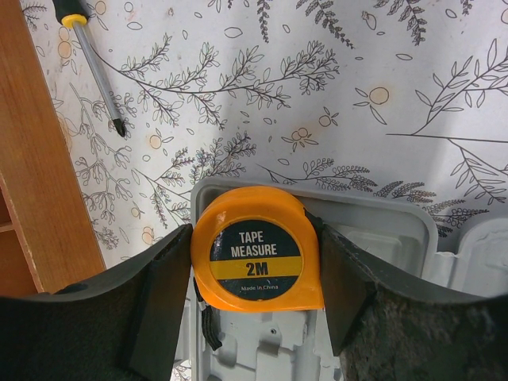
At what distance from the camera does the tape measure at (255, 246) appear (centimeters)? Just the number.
13.5
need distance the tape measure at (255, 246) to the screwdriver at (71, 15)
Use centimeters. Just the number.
17.9
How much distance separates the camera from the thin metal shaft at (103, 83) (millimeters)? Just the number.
201
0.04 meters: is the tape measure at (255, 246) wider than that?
yes
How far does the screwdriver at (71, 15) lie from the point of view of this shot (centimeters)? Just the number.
18.6
